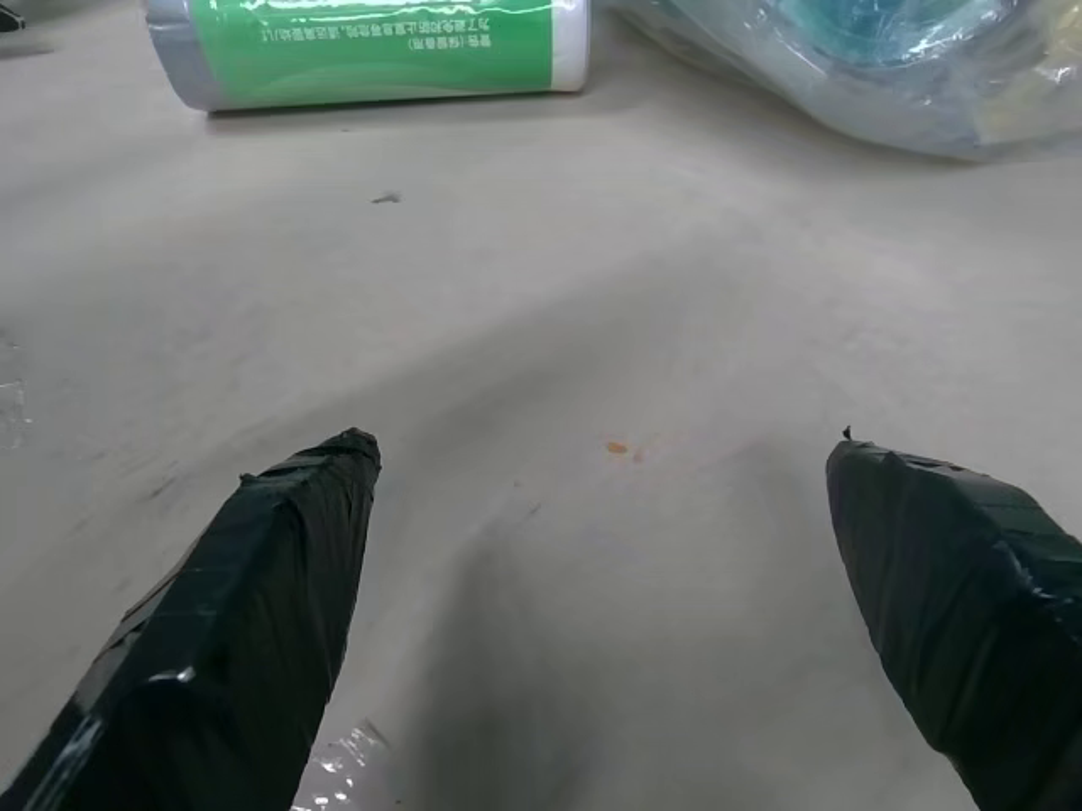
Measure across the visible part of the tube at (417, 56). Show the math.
Physical span ≈ 14.5 cm
Endpoints: (158, 56), (587, 56)
Apparent span = 587 - 158 = 429 px
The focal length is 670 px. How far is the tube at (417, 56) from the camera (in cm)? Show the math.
Distance = focal length * physical span / apparent span = 670 * 14.5 / 429 = 22.6 cm
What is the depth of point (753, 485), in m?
0.125
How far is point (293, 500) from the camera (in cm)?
7.4
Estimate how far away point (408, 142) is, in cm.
22.8
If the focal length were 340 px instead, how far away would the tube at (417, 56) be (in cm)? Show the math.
Distance = focal length * physical span / apparent span = 340 * 14.5 / 429 = 11.5 cm
